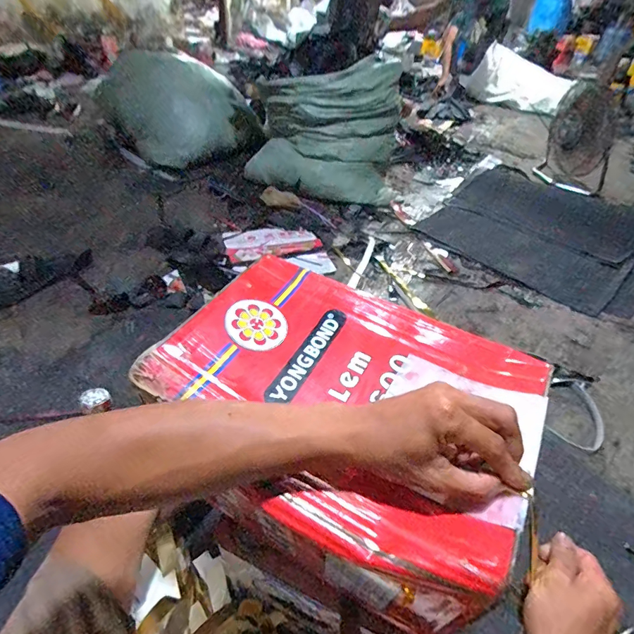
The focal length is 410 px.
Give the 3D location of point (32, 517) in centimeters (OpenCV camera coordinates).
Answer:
(-17.5, 12.4, 25.1)

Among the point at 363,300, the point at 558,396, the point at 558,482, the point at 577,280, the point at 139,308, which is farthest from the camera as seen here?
the point at 577,280

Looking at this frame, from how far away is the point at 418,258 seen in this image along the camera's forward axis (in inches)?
56.88

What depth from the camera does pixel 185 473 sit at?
0.288m

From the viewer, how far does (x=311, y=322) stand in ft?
1.490

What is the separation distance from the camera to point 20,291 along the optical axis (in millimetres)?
1153

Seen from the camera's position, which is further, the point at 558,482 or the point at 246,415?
the point at 558,482

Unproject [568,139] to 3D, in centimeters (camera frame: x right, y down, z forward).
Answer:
(124.9, -87.9, 201.9)

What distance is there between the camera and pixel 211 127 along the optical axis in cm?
172.4

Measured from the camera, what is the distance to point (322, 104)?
154.7 cm

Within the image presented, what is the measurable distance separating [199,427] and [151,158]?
5.671 ft

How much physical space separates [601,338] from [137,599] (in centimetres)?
127.1

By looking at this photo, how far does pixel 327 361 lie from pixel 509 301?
3.549 ft

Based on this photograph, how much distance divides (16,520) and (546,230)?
1840 millimetres

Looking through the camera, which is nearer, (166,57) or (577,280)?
(577,280)

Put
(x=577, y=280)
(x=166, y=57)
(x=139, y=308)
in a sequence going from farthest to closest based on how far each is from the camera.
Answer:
(x=166, y=57) → (x=577, y=280) → (x=139, y=308)

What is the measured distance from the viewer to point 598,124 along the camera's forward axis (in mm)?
1918

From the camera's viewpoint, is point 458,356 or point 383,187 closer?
point 458,356

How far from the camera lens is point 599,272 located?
141.5 cm

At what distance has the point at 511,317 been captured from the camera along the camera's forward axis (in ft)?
4.093

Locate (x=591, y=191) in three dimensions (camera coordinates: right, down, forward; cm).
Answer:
(127.4, -58.0, 189.0)

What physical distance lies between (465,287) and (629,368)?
19.28 inches

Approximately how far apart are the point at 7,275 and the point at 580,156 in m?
2.382
